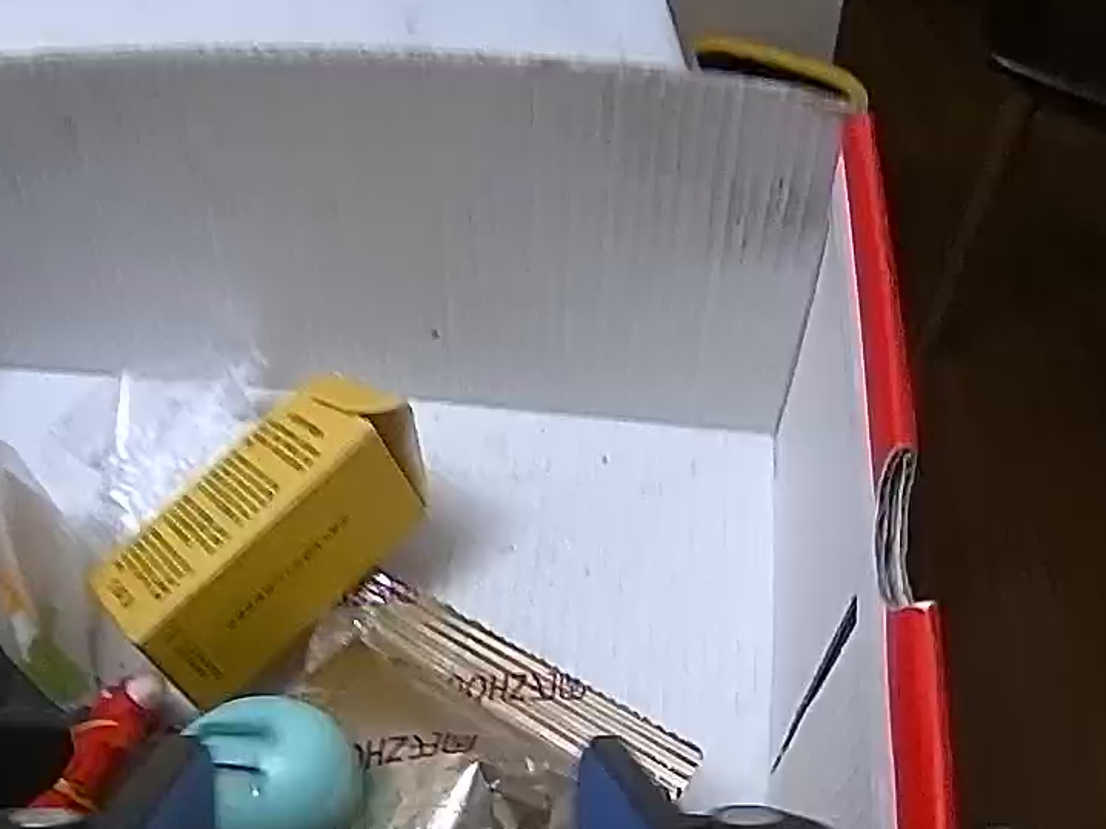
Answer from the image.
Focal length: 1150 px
[request] Suppose a fan blew on the yellow carton at [317, 492] from the side that faces away from the centre of the picture. Which way would it get pushed, right or left?
A) left
B) right
[reply] B
[request] Is there more horizontal room between the yellow carton at [317, 492] and the left edge of the photo than between it and the right edge?
A) yes
B) no
[reply] B
